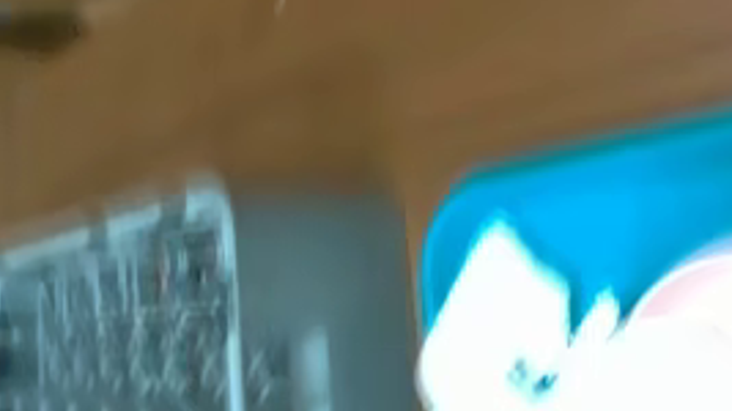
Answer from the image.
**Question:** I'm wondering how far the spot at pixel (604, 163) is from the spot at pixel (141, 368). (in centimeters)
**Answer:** 38.4

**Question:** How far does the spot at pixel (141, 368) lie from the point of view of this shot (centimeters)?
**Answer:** 62.2

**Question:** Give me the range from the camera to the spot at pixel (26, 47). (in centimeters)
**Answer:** 88.8

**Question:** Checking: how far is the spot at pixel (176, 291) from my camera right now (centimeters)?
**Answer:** 58.6

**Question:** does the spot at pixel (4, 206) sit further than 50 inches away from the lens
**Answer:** no

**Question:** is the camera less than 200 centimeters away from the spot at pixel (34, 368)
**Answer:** yes

